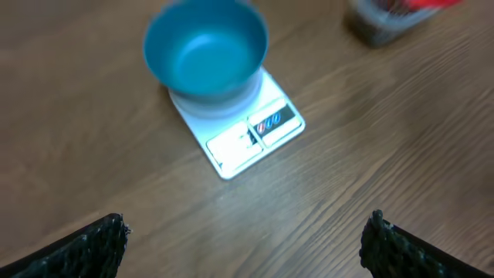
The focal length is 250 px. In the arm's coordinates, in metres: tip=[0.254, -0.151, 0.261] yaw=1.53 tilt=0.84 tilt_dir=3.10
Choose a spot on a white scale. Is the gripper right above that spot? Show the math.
White scale: pixel (241, 127)
Where the gripper would land: (246, 236)
Error right in the image ~ -0.009 m
Error up in the image ~ 0.153 m
Image right, in the arm's axes = (cos(yaw), sin(yaw)) = (cos(1.53), sin(1.53)) = (0.041, 0.999)
Image up, in the arm's axes = (-sin(yaw), cos(yaw)) = (-0.999, 0.041)
Move = error right * image right + error up * image up = -0.009 * (0.041, 0.999) + 0.153 * (-0.999, 0.041) = (-0.153, -0.003) m
Target = tip + move = (0.254, -0.151) + (-0.153, -0.003) = (0.101, -0.154) m
Length of the move = sqrt((-0.153)**2 + (-0.003)**2) = 0.153 m
Lined up (within 0.02 m)? 0.153 >= 0.02, so no
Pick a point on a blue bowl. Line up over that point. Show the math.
Blue bowl: pixel (206, 38)
Where the gripper would land: (246, 236)
Error right in the image ~ -0.068 m
Error up in the image ~ 0.298 m
Image right, in the arm's axes = (cos(yaw), sin(yaw)) = (cos(1.53), sin(1.53)) = (0.041, 0.999)
Image up, in the arm's axes = (-sin(yaw), cos(yaw)) = (-0.999, 0.041)
Move = error right * image right + error up * image up = -0.068 * (0.041, 0.999) + 0.298 * (-0.999, 0.041) = (-0.300, -0.056) m
Target = tip + move = (0.254, -0.151) + (-0.300, -0.056) = (-0.046, -0.207) m
Length of the move = sqrt((-0.300)**2 + (-0.056)**2) = 0.305 m
Lined up before moving (within 0.02 m)? 0.305 >= 0.02, so no
